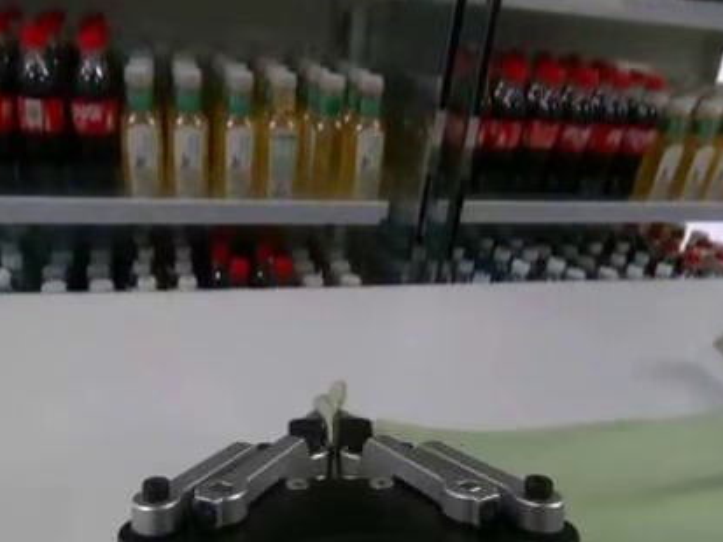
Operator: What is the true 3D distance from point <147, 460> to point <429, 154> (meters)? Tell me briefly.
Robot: A straight line from point <147, 460> to point <429, 154> would be 0.715m long.
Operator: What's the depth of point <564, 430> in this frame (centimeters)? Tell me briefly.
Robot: Point <564, 430> has a depth from the camera of 34.8cm.
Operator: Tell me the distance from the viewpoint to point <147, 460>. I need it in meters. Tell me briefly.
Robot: The camera sees point <147, 460> at a depth of 0.278m.
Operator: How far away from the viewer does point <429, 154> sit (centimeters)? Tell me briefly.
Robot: The distance from the camera to point <429, 154> is 90.5cm.
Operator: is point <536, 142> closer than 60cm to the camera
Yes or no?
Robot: No.
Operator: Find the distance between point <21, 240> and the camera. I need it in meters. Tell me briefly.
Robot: In this image, the depth of point <21, 240> is roughly 0.971m.
